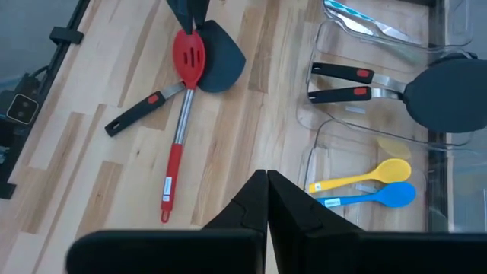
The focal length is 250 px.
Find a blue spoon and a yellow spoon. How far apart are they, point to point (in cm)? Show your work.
Blue spoon: at (396, 195), depth ≈ 42.1 cm
Yellow spoon: at (393, 170), depth ≈ 43.1 cm
Difference across the image ≈ 4.0 cm
Depth difference = 43.1 - 42.1 = 1.0 cm
Straight-line distance = √(difference across the image² + depth difference²) = √(4.0² + 1.0²) = 4.1 cm
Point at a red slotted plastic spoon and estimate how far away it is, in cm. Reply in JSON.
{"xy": [188, 46], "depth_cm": 45.7}
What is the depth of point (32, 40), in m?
0.482
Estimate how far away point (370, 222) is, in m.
0.424
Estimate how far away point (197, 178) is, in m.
0.431
